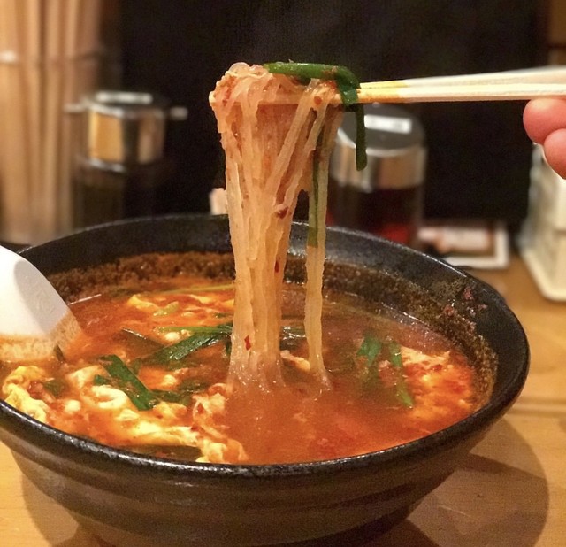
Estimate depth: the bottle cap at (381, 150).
Roughly 71.8 centimetres
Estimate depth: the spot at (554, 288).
Roughly 74.6 centimetres
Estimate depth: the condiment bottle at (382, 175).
Roughly 72.7 centimetres
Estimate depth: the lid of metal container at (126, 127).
Roughly 74.1 centimetres
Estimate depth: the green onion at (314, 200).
Roughly 50.4 centimetres
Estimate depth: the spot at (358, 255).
Roughly 58.6 centimetres
